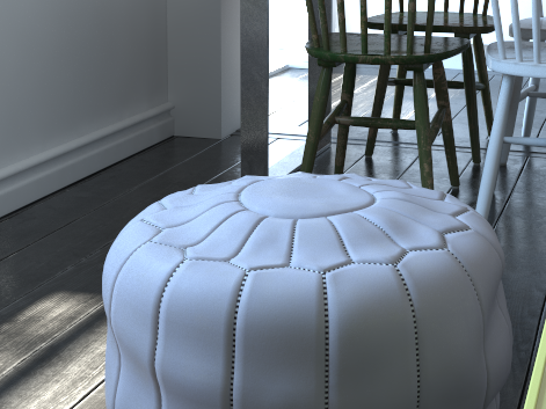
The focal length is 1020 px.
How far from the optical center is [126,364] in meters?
1.45

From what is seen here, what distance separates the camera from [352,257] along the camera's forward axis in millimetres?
1356

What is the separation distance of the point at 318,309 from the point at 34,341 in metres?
0.89

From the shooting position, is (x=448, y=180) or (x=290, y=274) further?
(x=448, y=180)

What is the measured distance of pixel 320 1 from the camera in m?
2.53

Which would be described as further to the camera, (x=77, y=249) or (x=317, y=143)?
(x=317, y=143)

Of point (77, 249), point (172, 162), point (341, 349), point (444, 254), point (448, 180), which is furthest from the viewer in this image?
point (172, 162)

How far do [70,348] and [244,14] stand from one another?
118cm

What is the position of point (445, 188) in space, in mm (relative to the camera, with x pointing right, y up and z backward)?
(500, 44, -2964)

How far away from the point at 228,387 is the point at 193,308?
11 cm

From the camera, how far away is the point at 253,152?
115 inches

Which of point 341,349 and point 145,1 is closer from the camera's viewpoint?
point 341,349

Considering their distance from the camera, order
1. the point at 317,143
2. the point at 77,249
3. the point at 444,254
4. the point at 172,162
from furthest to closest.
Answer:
the point at 172,162 > the point at 317,143 > the point at 77,249 > the point at 444,254

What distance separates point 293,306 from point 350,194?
31 cm

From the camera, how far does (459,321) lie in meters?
1.34

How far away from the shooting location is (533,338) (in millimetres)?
1957

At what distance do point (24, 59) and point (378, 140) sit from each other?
1.27 metres

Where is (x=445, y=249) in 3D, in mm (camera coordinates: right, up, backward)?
(233, -62, -1387)

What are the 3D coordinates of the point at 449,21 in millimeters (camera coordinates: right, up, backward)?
(567, 587, -3233)

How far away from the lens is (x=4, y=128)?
275cm

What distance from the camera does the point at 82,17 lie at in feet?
9.96

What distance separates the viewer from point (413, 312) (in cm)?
131

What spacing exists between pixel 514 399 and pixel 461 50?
1.19 meters
